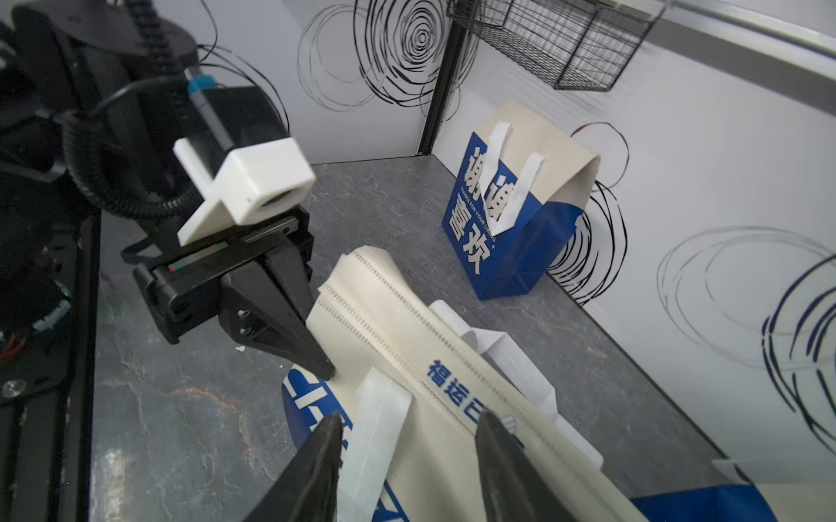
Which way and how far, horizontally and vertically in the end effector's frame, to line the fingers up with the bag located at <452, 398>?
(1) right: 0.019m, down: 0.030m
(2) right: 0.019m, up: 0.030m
(1)

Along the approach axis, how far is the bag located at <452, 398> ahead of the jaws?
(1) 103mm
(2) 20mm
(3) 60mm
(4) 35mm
(4)

